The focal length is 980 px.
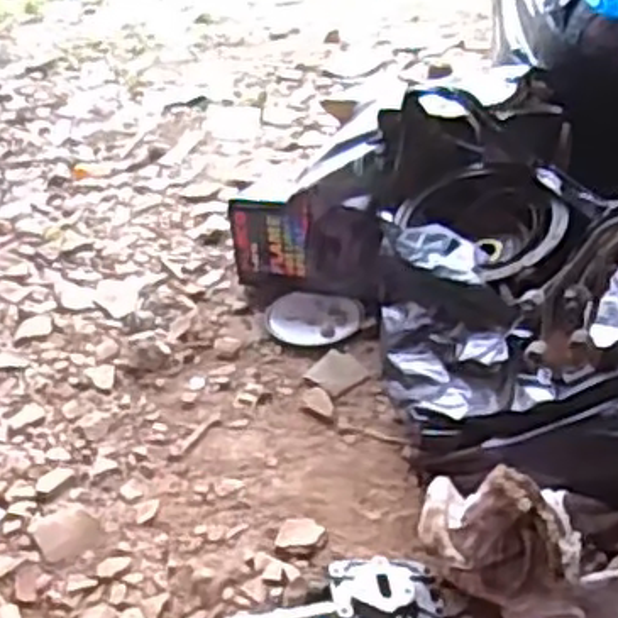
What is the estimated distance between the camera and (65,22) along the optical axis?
8.566 feet

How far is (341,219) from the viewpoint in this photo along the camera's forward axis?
1.407 metres

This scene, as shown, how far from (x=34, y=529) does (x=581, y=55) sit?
0.950 meters

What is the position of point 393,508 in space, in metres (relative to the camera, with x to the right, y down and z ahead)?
(0.092, 0.220, 1.105)

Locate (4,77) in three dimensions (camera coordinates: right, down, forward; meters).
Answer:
(-0.752, -0.574, 2.335)

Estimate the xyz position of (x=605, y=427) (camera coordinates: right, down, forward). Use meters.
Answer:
(0.282, 0.113, 0.981)

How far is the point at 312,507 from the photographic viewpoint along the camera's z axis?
1.117 metres

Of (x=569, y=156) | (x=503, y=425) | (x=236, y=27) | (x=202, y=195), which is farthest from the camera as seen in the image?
(x=236, y=27)

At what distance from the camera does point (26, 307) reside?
1.462 m

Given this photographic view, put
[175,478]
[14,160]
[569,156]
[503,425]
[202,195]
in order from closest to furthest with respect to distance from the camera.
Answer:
[503,425] < [175,478] < [569,156] < [202,195] < [14,160]

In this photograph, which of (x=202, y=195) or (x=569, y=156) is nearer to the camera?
(x=569, y=156)

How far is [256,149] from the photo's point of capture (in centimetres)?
184.9

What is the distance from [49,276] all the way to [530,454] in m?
0.849

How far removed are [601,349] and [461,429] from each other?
6.35 inches

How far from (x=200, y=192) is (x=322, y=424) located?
662mm

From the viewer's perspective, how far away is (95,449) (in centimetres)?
121.7

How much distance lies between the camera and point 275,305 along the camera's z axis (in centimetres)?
142.9

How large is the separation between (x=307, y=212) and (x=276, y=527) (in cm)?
49.5

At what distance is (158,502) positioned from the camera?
1149 millimetres

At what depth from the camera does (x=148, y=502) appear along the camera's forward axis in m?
1.148

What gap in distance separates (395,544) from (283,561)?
0.394ft

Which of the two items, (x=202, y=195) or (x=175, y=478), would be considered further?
(x=202, y=195)

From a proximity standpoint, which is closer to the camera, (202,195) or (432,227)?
(432,227)
